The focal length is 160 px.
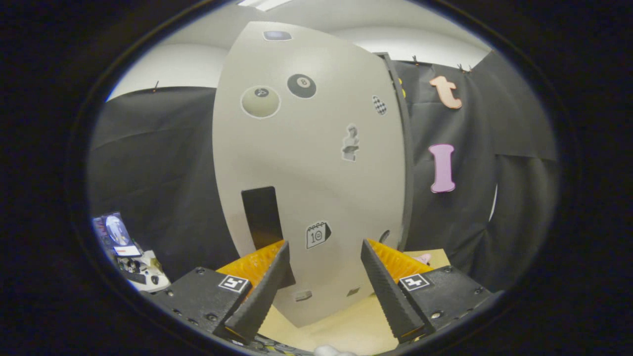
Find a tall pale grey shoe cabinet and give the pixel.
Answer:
(311, 173)

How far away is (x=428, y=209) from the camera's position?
88.2cm

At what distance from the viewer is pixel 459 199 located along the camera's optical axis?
75.3 cm

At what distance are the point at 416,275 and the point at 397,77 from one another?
507 mm

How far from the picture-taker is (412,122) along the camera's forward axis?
84.9cm

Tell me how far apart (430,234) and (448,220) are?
0.555ft

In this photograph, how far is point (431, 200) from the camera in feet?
2.830

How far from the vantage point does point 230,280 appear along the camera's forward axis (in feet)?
0.219

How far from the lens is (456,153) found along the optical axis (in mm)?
720

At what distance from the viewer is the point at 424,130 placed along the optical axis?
0.817 meters

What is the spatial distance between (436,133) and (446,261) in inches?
35.90

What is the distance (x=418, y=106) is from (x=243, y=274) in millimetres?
1184

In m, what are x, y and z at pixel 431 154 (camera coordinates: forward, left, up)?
(0.820, -0.688, 0.214)

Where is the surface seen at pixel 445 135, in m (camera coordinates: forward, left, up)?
(0.740, -0.776, 0.352)

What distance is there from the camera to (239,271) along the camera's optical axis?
0.086 m
